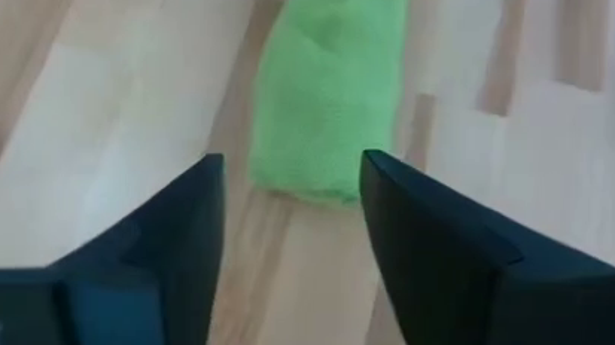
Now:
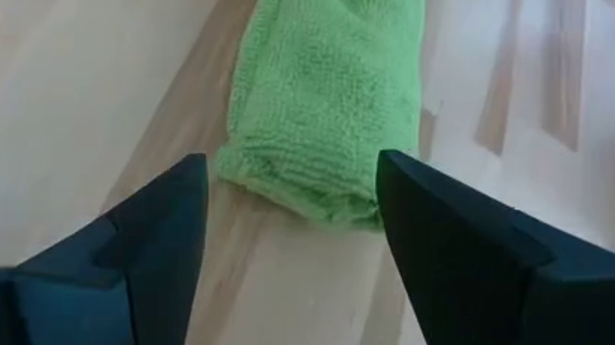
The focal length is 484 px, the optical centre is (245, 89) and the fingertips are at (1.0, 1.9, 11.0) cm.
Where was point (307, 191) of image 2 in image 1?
[304, 190]
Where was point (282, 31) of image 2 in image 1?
[270, 83]
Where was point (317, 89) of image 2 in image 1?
[295, 116]
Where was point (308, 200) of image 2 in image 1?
[310, 194]
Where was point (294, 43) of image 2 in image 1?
[276, 85]
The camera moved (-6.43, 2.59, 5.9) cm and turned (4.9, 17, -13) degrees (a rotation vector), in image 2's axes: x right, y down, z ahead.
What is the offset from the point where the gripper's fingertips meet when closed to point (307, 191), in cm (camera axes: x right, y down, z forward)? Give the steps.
Same point in image 1: (304, 190)
Lens distortion: small
Without the rotation = (304, 190) rotated by (-4.9, -17, 13) degrees = (130, 230)
Shift in x = 130 - 307 = -177 px
Pixels from centre = 130 - 245 = -115 px
Depth = (focal length × move right - pixels from centre × move ahead) / shift = (484 × (-6.43) - (-115) × 5.9) / (-177) = (-3112.12 - (-678.5)) / (-177) = -2433.62 / (-177) = 13.7 cm
Right of the camera = (x - centre x) × depth / focal length = (307 - 245) × 13.7 / 484 = 1.8 cm
Down from the camera = (y - centre y) × depth / focal length = (191 - 89) × 13.7 / 484 = 2.9 cm
From the fingertips = (right, down, depth) - fingertips = (1.8, 2.9, 13.7) - (1.0, 1.9, 11.0) = (0.8, 1.0, 2.7) cm
If I closed now, would that point be between the fingertips? no
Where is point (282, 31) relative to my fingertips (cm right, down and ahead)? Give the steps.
Same point in image 1: (270, 83)
Lens distortion: small
Without the rotation = (270, 83) rotated by (-4.9, -17, 13) degrees = (121, 114)
Shift in x = 121 - 282 = -161 px
Pixels from centre = 121 - 245 = -124 px
Depth = (focal length × move right - pixels from centre × move ahead) / shift = (484 × (-6.43) - (-124) × 5.9) / (-161) = (-3112.12 - (-731.6)) / (-161) = -2380.52 / (-161) = 14.8 cm
Right of the camera = (x - centre x) × depth / focal length = (282 - 245) × 14.8 / 484 = 1.1 cm
Down from the camera = (y - centre y) × depth / focal length = (31 - 89) × 14.8 / 484 = -1.8 cm
From the fingertips = (right, down, depth) - fingertips = (1.1, -1.8, 14.8) - (1.0, 1.9, 11.0) = (0.1, -3.7, 3.8) cm
If I closed now, would that point be between the fingertips? no
